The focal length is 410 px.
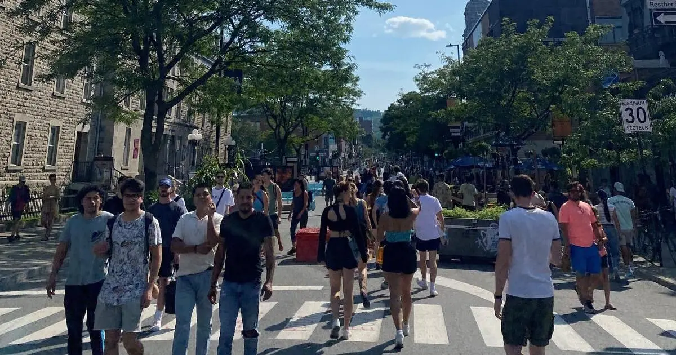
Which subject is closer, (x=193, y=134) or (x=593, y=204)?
(x=593, y=204)

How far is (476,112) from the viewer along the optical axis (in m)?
23.0

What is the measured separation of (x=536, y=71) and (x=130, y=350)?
71.2 feet

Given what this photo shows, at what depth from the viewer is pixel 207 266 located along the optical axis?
14.3 ft

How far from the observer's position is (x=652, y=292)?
8.27 m

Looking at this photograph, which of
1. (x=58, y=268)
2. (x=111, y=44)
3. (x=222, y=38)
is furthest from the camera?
(x=222, y=38)

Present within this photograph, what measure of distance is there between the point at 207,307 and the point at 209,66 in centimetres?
3663

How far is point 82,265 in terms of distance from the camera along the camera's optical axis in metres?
4.20

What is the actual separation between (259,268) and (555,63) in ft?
67.5

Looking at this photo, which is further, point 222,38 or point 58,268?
point 222,38

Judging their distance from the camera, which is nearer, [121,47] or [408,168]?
[121,47]

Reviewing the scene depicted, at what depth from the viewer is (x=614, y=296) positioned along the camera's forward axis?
796 centimetres

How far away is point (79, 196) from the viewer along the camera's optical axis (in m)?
4.31

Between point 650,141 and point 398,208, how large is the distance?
13.9m

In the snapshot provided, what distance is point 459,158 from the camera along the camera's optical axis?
2794 cm

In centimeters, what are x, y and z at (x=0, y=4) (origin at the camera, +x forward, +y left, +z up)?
(1847, 1502, 769)

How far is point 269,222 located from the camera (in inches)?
169

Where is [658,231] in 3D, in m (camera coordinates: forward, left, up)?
(10.67, -8.24, -1.40)

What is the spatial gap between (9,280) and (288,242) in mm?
6965

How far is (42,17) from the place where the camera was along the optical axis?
1559 cm

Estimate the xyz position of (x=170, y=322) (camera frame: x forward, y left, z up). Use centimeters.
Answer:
(609, 245, -212)

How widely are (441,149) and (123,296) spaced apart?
39642 millimetres

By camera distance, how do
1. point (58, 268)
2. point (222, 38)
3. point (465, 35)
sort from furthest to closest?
point (465, 35)
point (222, 38)
point (58, 268)
